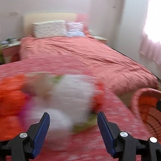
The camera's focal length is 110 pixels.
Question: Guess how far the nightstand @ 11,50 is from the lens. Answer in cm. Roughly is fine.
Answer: Around 163 cm.

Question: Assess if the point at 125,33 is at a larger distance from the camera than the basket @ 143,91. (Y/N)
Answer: Y.

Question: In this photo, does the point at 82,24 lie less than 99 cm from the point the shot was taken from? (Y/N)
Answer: N.

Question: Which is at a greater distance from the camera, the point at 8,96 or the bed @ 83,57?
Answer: The bed @ 83,57.

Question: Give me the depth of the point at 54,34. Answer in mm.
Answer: Around 1933 mm.

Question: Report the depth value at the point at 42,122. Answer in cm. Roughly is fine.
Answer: Around 9 cm.

